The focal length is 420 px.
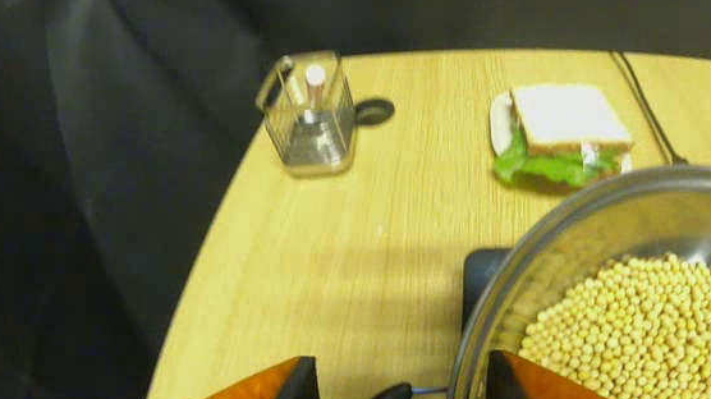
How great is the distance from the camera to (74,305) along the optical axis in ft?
1.867

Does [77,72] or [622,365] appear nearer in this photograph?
[622,365]

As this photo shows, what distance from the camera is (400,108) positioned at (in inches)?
19.26

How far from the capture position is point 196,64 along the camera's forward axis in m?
0.613

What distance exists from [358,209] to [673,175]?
290mm

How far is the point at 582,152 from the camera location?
329 mm

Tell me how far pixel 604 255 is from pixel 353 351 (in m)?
0.205

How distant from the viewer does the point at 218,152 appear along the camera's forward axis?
77.1 centimetres

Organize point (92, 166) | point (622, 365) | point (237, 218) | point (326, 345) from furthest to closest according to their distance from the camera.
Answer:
point (92, 166)
point (237, 218)
point (326, 345)
point (622, 365)

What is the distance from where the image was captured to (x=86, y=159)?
0.614m

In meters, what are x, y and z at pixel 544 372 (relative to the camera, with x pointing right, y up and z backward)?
(0.062, -0.068, -0.116)

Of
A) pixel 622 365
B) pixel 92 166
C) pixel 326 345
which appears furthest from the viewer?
pixel 92 166

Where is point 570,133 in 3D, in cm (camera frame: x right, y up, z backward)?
(19.8, 6.8, -33.5)

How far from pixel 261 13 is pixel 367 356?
50.2 centimetres

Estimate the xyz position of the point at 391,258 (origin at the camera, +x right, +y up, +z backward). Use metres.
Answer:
(0.032, -0.061, -0.364)

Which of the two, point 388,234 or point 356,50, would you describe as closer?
point 388,234

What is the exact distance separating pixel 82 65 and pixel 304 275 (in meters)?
0.593

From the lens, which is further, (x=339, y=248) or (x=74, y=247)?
(x=74, y=247)

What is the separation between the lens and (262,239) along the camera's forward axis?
409 millimetres

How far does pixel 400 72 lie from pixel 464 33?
0.108m

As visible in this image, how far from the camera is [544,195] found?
36.4 cm

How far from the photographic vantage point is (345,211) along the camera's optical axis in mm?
411

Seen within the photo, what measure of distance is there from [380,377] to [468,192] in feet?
0.709
